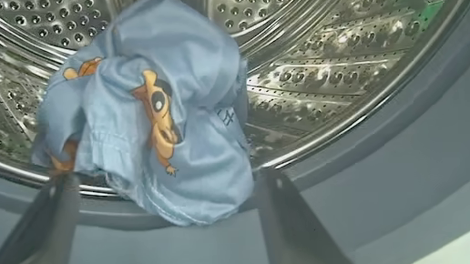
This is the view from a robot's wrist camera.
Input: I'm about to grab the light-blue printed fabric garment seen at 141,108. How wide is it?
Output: Around 9.4 centimeters, I'd say.
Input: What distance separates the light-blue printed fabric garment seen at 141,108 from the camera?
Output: 19.8 centimeters or so.
